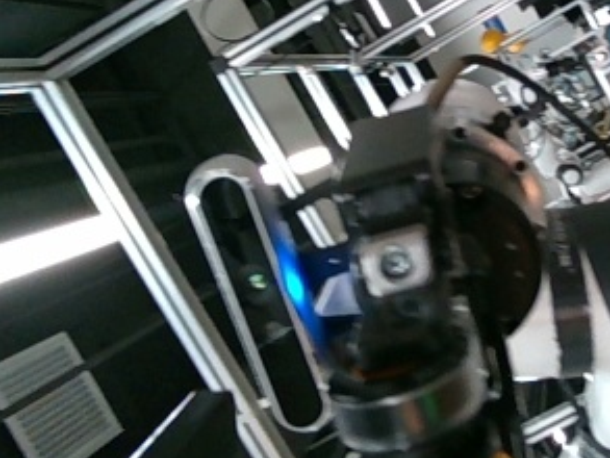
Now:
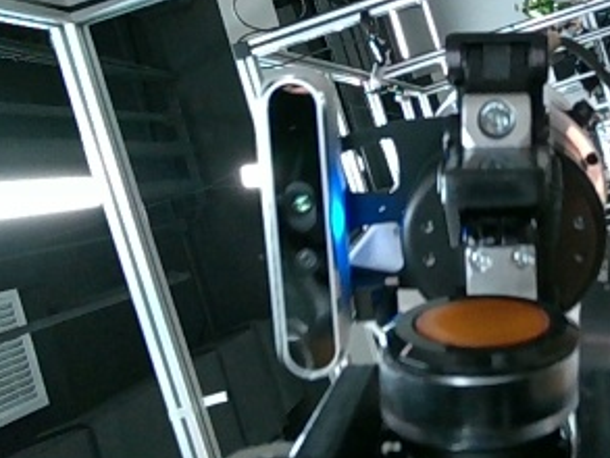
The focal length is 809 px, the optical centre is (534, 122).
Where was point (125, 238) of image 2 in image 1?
[149, 266]
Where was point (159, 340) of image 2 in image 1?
[203, 354]
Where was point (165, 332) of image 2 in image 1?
[207, 345]
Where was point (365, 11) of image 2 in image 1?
[332, 1]
